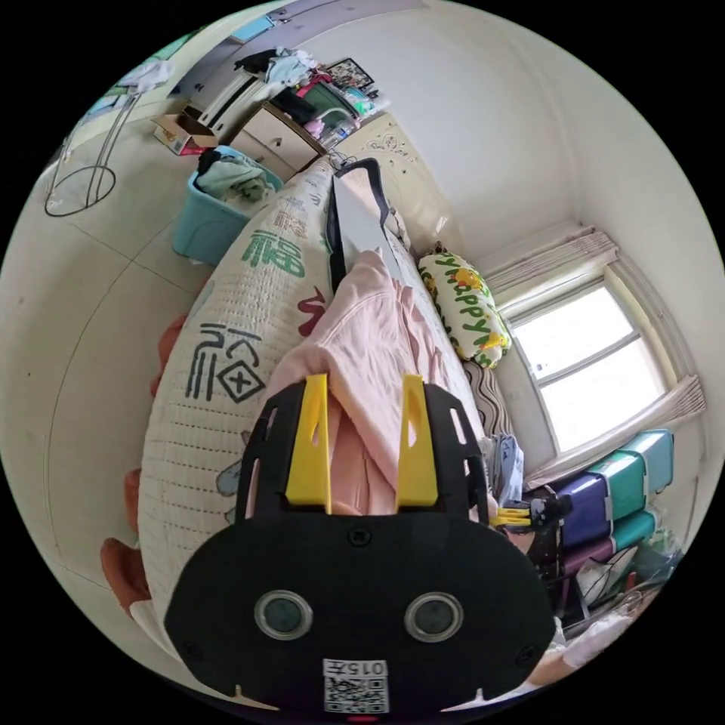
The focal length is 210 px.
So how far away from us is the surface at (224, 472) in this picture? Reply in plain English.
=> The image puts the surface at (224, 472) at a depth of 13 cm.
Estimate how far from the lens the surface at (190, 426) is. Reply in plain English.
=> From where the picture was taken, the surface at (190, 426) is about 13 cm away.
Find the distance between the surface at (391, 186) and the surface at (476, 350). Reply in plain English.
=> The distance of the surface at (391, 186) from the surface at (476, 350) is about 174 cm.
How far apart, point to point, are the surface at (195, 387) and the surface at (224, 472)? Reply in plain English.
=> Between the surface at (195, 387) and the surface at (224, 472), the distance is 8 cm.
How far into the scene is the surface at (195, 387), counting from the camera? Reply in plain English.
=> The estimated depth of the surface at (195, 387) from the camera is 15 cm.
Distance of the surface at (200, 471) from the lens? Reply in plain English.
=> From the viewpoint of this photo, the surface at (200, 471) is 12 cm away.
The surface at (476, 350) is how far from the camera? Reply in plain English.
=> The image puts the surface at (476, 350) at a depth of 164 cm.
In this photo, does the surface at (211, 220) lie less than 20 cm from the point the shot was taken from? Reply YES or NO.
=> NO
